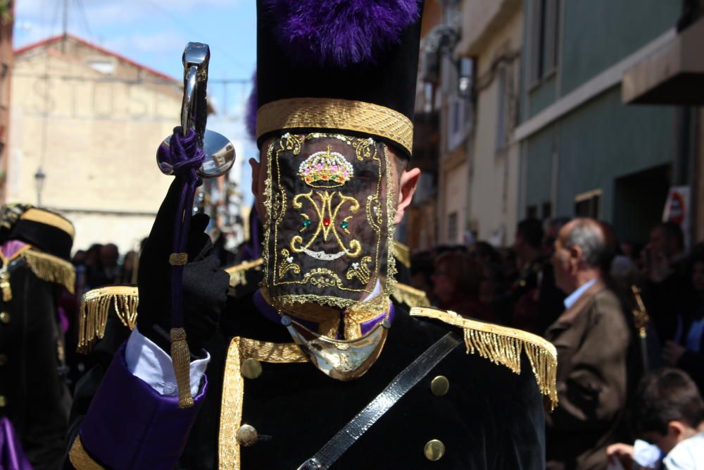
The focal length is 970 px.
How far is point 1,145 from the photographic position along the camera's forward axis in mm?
26000

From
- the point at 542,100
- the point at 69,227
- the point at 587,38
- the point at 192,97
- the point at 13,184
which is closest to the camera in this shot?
the point at 192,97

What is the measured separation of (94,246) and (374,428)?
37.6 ft

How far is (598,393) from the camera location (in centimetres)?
456

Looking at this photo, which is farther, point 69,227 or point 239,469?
point 69,227

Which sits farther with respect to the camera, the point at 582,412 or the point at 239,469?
the point at 582,412

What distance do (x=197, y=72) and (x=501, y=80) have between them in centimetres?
1731

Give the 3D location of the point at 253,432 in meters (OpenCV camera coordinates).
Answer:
(-0.22, 0.44, 2.16)

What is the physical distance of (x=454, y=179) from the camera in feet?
81.3

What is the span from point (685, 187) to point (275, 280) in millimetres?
6478

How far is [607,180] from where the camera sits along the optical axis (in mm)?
11430

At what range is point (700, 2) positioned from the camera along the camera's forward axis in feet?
25.8

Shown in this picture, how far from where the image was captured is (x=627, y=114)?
34.5ft

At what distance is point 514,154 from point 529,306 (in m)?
10.8

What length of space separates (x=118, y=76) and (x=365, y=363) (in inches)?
1415

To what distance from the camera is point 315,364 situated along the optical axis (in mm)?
2262

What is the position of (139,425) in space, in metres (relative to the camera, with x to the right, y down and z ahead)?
(-0.40, 0.36, 1.82)

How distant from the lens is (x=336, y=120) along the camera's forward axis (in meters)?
2.24

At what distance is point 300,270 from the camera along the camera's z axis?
216 cm

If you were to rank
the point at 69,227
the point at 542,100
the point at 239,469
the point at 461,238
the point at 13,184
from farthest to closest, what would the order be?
the point at 13,184, the point at 461,238, the point at 542,100, the point at 69,227, the point at 239,469

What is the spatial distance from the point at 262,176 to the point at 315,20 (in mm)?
390

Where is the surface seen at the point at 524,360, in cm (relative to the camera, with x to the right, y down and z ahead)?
(44, 32, 247)

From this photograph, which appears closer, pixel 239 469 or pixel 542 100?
pixel 239 469
